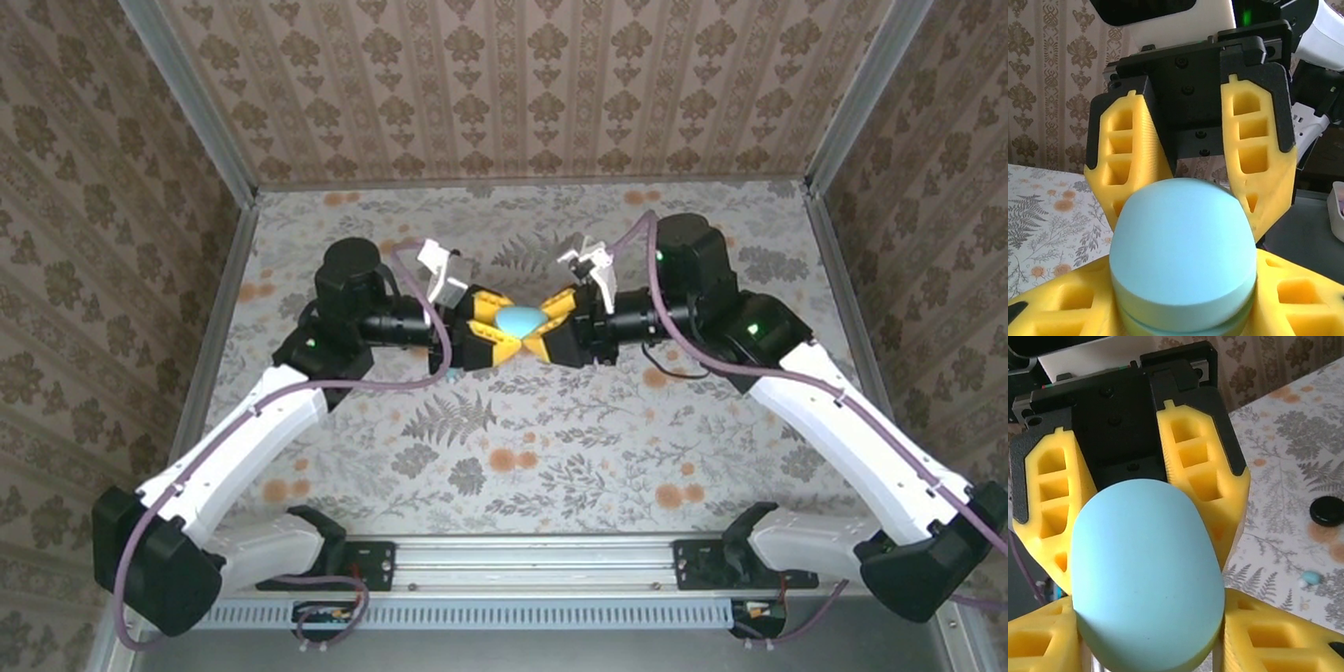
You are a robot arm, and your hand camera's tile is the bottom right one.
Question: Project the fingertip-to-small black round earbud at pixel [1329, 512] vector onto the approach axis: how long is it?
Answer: Roughly 30.9 cm

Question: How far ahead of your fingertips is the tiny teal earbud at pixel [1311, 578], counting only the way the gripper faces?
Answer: Roughly 24.1 cm

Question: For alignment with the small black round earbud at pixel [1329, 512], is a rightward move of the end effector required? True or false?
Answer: True

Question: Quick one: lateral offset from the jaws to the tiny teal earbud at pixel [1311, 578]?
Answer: Right by 21.5 cm

